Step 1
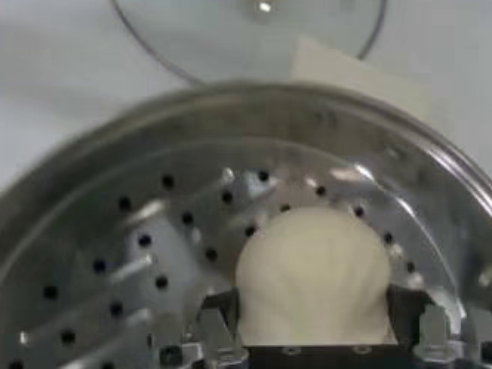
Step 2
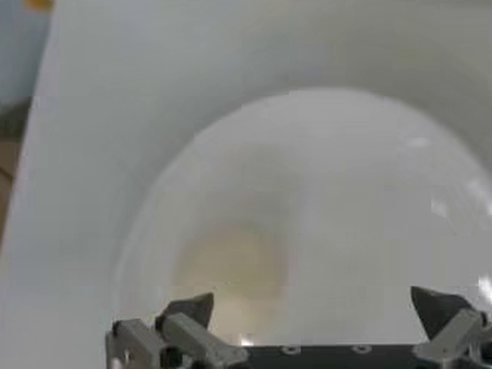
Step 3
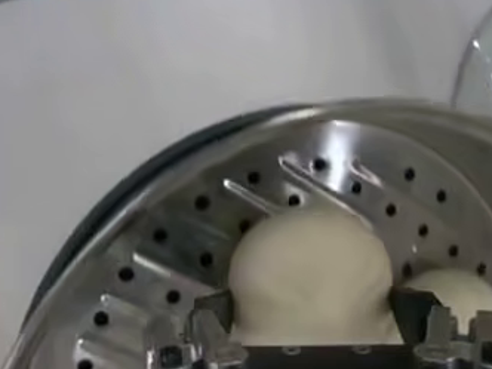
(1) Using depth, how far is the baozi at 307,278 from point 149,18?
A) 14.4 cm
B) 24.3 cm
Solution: B) 24.3 cm
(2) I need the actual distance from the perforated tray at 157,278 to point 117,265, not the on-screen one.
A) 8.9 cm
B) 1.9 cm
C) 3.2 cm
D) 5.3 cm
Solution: B) 1.9 cm
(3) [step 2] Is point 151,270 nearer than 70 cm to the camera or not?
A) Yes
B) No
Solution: A) Yes
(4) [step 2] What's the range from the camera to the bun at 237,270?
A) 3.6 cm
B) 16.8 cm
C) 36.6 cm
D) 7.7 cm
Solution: C) 36.6 cm
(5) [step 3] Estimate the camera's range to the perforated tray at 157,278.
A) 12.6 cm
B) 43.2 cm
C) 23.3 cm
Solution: C) 23.3 cm
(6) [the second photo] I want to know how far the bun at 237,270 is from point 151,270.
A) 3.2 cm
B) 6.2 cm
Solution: B) 6.2 cm
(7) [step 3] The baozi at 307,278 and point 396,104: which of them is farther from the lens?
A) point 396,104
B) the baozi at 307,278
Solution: B) the baozi at 307,278
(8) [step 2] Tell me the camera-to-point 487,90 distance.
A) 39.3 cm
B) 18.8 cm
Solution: A) 39.3 cm
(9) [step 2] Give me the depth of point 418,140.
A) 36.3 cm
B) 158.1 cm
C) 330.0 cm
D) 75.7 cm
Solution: A) 36.3 cm
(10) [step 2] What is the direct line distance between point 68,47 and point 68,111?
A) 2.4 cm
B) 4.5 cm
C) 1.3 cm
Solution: B) 4.5 cm
